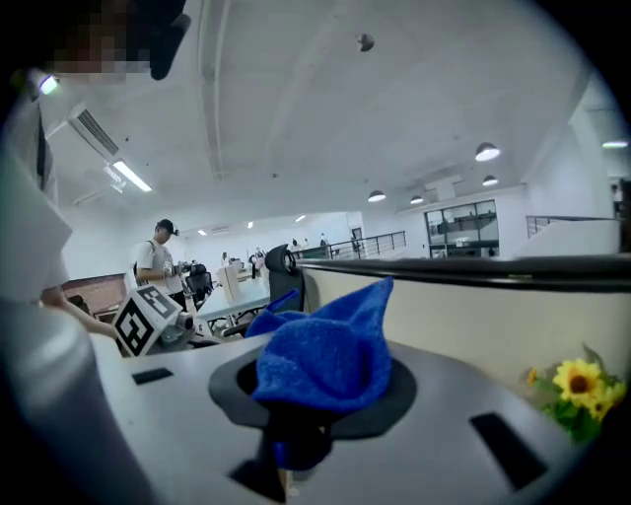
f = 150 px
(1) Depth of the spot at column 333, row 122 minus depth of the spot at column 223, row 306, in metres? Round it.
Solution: 1.2 m.
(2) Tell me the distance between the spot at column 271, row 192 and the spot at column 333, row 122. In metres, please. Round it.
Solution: 2.2 m.
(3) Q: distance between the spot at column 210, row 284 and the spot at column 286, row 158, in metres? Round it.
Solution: 3.4 m.
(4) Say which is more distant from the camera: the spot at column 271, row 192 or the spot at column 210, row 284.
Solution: The spot at column 271, row 192.
